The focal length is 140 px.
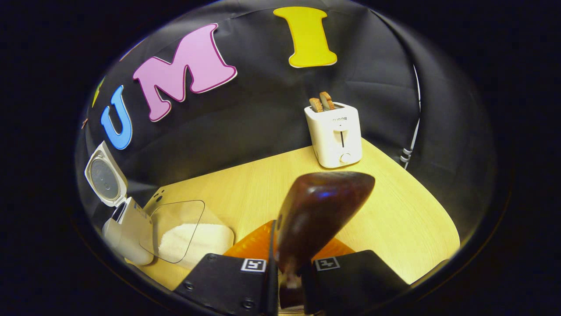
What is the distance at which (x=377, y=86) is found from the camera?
1.134 feet

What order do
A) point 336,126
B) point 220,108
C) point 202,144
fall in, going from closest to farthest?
point 336,126 → point 220,108 → point 202,144

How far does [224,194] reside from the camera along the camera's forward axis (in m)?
0.41

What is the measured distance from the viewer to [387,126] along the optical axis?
0.42 m

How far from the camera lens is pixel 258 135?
18.86 inches

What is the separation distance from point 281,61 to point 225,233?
0.52m

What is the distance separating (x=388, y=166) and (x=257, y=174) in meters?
0.40

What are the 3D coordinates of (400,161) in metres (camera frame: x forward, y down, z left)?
(0.468, -0.002, -0.542)

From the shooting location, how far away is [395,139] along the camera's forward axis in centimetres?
43.9

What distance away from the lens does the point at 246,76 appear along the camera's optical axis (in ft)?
1.08

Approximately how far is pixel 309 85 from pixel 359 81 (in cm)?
19.1

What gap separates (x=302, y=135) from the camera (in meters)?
0.51

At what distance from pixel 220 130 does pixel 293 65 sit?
33.7 cm

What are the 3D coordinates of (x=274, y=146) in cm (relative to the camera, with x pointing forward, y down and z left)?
(51.7, -6.4, 2.6)

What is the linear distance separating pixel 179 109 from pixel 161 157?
0.28 meters

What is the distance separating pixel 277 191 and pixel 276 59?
0.43m

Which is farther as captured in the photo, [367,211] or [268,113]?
[268,113]

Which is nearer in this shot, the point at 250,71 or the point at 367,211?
the point at 367,211

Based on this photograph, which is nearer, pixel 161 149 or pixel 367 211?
pixel 367 211

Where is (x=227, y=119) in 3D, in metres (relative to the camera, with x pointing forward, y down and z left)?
(0.417, -0.157, 0.174)

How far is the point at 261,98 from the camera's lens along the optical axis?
39.0 centimetres

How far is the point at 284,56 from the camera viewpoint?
304 mm

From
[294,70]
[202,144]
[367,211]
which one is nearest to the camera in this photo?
[367,211]
